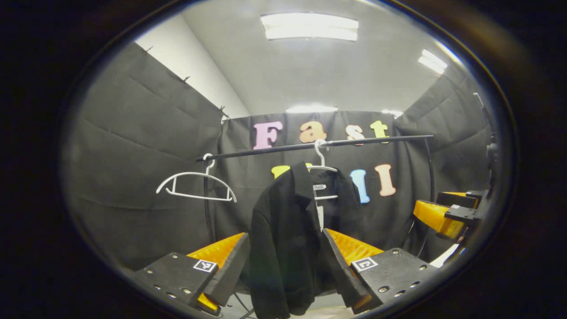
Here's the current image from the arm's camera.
the spot at pixel (300, 87) vs the spot at pixel (197, 103) nearer	The spot at pixel (197, 103).
the spot at pixel (265, 212) distance from lens	11.5 inches.
camera distance difference the spot at pixel (307, 95) vs the spot at pixel (200, 219)	65.3 inches.
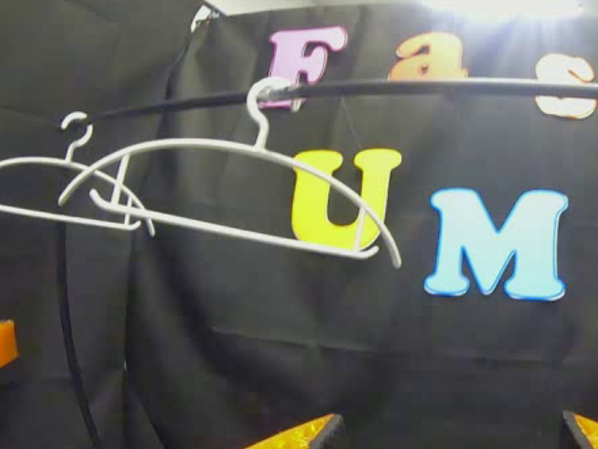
the spot at pixel (597, 202) vs the spot at pixel (187, 276) nearer	The spot at pixel (597, 202).
the spot at pixel (572, 141) distance from lens	35.8 inches.
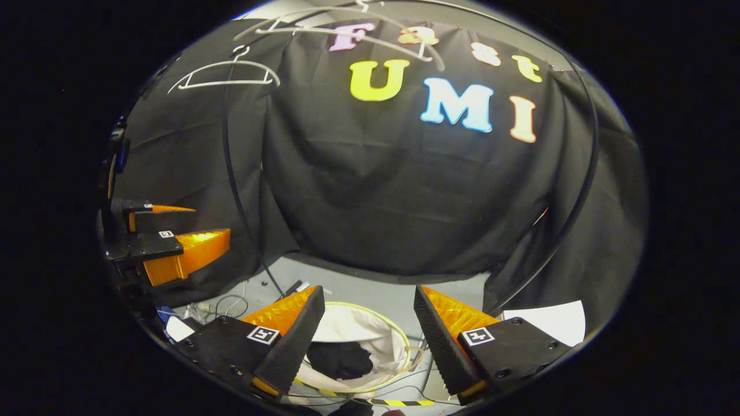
the spot at pixel (506, 255) vs the spot at pixel (425, 95) nearer	The spot at pixel (425, 95).
the spot at pixel (322, 97) distance from lens	28.5 inches.
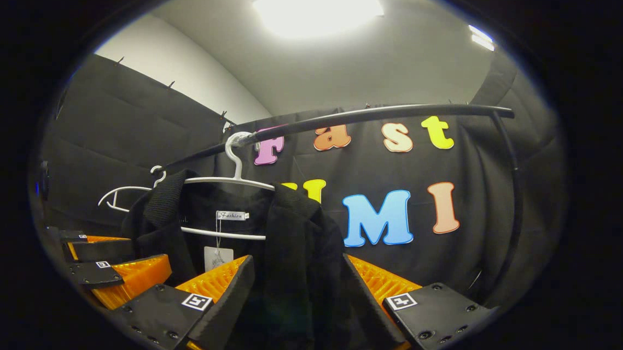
the spot at pixel (237, 238) vs the spot at pixel (279, 141) nearer	The spot at pixel (237, 238).
the spot at pixel (318, 255) distance from lens	10.5 inches.
